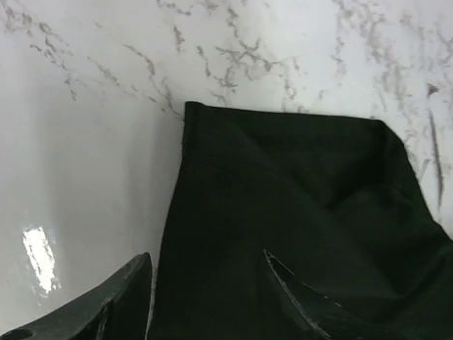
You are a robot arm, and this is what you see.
To center on the black fabric at (362, 298), the arm must translate right.
The range from the camera to the black fabric at (362, 298) is 182 mm.
